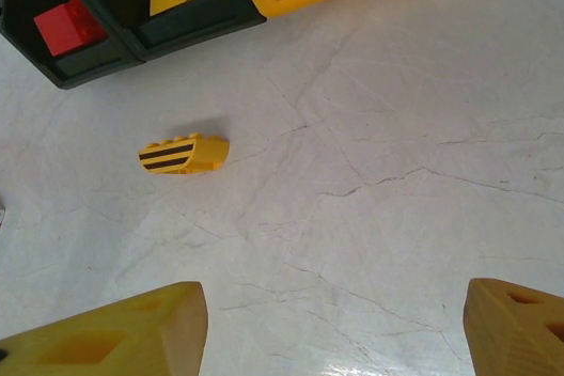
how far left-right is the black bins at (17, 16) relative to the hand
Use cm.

26.1 centimeters to the left

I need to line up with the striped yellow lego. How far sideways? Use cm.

10.0 centimeters to the left

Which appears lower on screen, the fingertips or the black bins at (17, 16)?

the fingertips

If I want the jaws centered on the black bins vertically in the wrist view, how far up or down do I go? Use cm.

1.6 centimeters up

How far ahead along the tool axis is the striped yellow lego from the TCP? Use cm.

18.6 centimeters

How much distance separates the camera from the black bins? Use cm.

34.7 centimeters

